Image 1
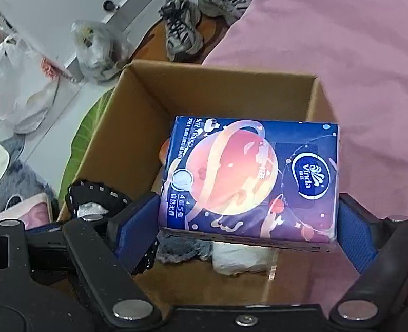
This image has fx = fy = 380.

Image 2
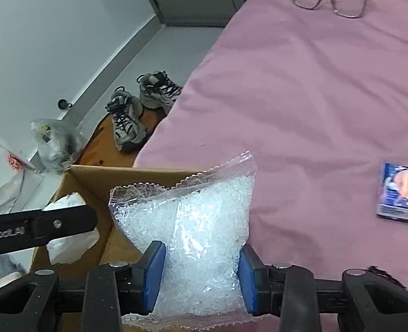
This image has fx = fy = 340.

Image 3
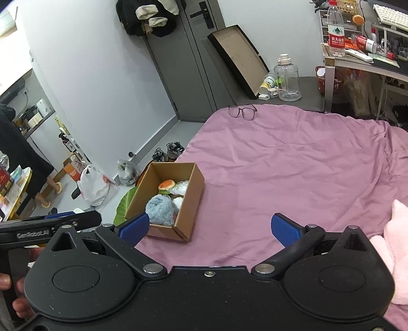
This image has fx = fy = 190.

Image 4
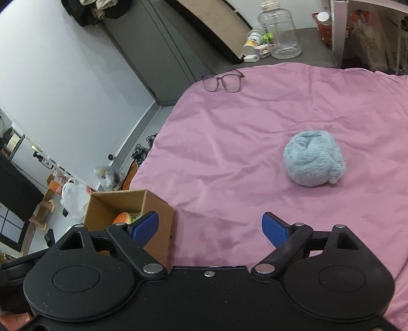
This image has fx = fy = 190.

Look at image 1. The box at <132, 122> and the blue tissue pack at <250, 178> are eight inches apart.
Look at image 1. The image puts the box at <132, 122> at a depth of twelve inches.
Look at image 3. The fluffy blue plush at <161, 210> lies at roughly seventeen inches from the camera.
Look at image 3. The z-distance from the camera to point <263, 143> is twenty-four inches.
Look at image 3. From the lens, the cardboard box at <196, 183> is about twenty inches away.
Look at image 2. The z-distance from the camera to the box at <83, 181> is twelve inches.
